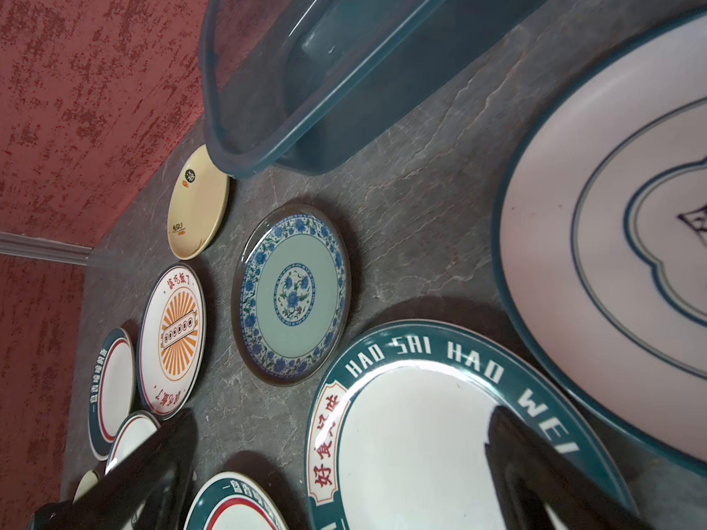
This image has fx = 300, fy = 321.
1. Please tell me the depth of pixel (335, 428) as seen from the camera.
Approx. 21.8 centimetres
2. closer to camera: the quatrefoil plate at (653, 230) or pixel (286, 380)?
The quatrefoil plate at (653, 230)
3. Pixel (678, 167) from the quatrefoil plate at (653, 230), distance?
Approx. 2.8 centimetres
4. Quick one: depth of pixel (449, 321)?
Approx. 19.5 centimetres
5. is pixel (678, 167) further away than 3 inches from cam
Yes
